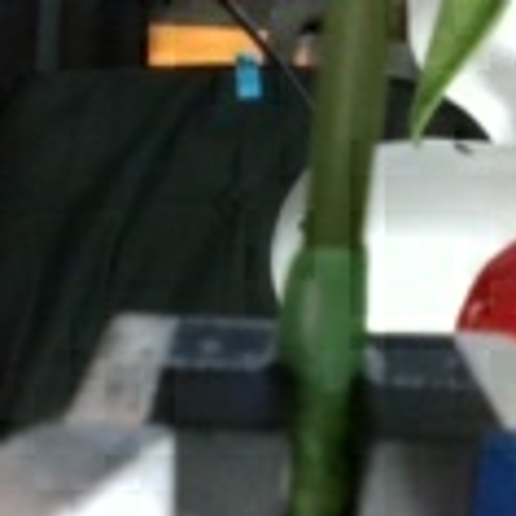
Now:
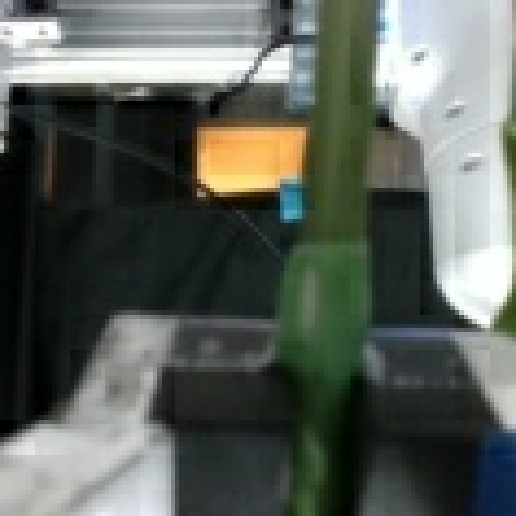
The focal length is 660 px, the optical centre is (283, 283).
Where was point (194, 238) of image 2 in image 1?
[143, 111]
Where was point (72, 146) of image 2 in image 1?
out of view
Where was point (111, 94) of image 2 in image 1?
out of view
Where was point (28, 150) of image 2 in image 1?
out of view
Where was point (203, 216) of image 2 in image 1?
[153, 87]
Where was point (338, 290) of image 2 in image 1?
moved
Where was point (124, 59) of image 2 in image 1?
out of view
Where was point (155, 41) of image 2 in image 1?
out of view
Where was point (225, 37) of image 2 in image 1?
out of view
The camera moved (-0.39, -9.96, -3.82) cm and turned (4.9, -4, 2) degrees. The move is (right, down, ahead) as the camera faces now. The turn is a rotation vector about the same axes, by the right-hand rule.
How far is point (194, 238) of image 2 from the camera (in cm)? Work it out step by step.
Same point in image 1: (143, 111)
Lens distortion: small
Corrected for the turn = (143, 111) rotated by (-4.9, 4, -2) degrees = (188, 176)
Parallax in y = 176 - 238 = -62 px
Pixels from centre = 176 - 283 = -107 px
Depth = (focal length * move down - pixels from centre * move ahead) / parallax = (660 * (-9.96) - (-107) * (-3.82)) / (-62) = (-6573.6 - 408.74) / (-62) = -6982.34 / (-62) = 112.6 cm
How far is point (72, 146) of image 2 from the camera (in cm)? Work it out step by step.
Same point in image 1: out of view, so can't triangulate
Depth ~ 208.7 cm
